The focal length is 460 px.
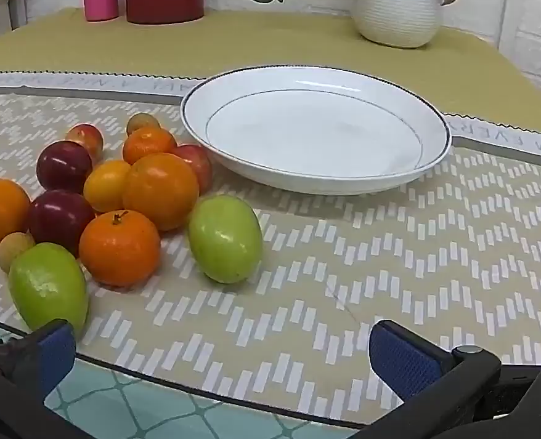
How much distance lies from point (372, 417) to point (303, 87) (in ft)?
1.022

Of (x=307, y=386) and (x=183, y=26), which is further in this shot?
(x=183, y=26)

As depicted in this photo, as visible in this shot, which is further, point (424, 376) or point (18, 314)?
point (18, 314)

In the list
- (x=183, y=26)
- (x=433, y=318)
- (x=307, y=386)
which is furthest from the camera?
(x=183, y=26)

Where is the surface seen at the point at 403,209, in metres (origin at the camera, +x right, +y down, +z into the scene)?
(0.088, -0.006, 0.294)

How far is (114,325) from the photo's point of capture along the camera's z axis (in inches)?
8.10

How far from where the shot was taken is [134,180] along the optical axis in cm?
24.1

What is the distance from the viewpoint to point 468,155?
1.184ft

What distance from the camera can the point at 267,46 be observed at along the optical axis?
58.1cm

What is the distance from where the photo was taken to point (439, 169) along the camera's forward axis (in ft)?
1.113

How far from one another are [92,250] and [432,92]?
0.405 m

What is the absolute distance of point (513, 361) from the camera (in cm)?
19.8

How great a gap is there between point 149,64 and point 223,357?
1.353ft

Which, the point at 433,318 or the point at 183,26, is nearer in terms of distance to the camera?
the point at 433,318

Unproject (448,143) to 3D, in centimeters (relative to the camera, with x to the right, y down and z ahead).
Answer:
(12.5, -5.2, 30.0)

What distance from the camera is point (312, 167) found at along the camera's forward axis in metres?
0.317

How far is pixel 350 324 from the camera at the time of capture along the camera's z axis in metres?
0.217

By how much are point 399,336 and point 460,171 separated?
257 millimetres

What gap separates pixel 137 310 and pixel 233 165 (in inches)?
4.18

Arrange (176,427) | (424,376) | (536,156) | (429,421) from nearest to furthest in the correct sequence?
(429,421) → (424,376) → (176,427) → (536,156)

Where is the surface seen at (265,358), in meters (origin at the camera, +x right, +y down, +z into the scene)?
(-0.002, 0.062, 0.199)

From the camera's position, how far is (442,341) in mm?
209

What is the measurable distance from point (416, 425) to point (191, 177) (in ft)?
0.673
